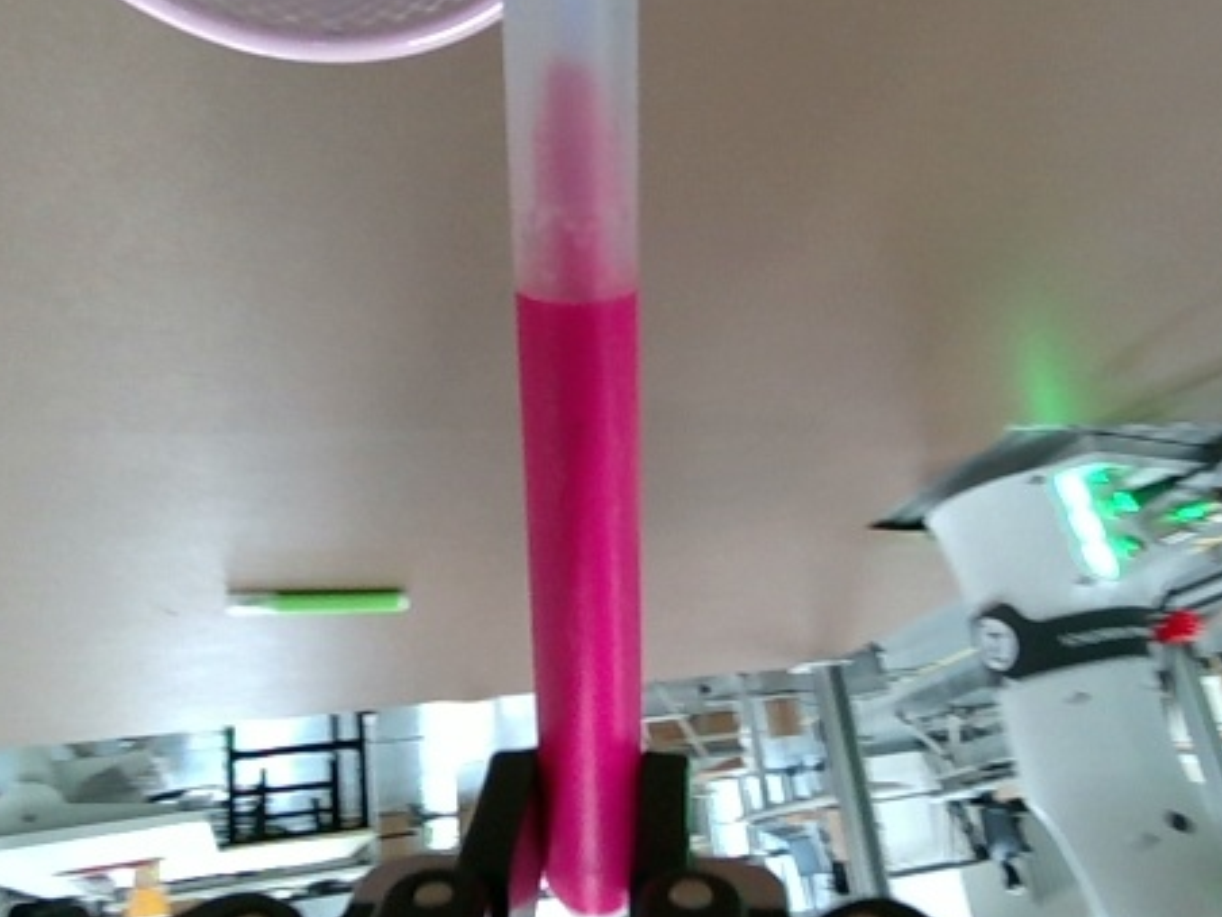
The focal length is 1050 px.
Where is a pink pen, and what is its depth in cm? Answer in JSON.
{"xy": [569, 28], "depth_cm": 10.7}
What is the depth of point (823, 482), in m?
0.739
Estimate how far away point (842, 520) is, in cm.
83.0
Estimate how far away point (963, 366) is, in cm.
59.3
